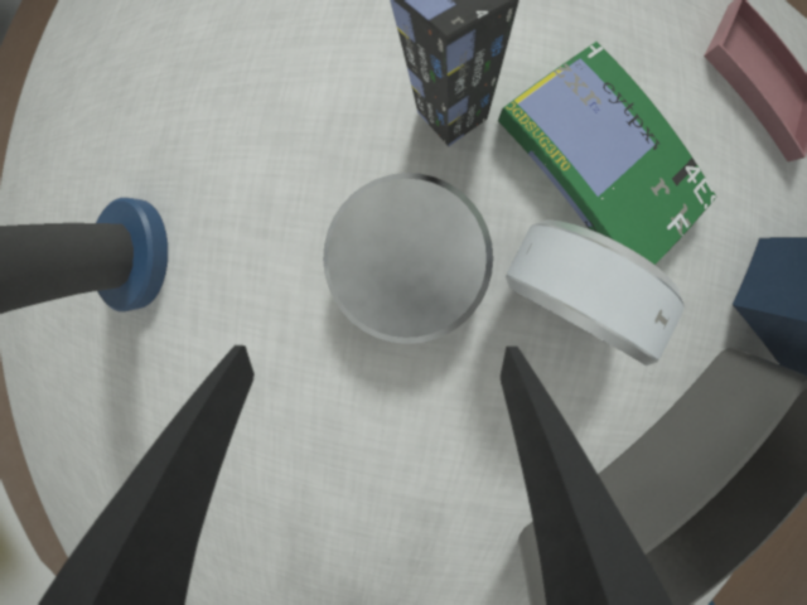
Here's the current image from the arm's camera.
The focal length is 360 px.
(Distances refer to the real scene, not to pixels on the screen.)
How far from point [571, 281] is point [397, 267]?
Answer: 81 mm.
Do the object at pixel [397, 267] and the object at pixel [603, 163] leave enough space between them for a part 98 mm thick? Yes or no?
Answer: No.
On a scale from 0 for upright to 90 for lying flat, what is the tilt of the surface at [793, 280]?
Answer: 0 degrees.
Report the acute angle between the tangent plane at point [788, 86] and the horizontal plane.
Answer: 1 degree.
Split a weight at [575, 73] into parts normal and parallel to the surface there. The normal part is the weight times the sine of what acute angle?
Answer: 90 degrees.
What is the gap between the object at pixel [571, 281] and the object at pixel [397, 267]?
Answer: 7 mm.
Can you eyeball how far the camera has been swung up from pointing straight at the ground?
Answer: 10 degrees.
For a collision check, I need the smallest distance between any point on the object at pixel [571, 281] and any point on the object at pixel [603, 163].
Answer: 4 mm.
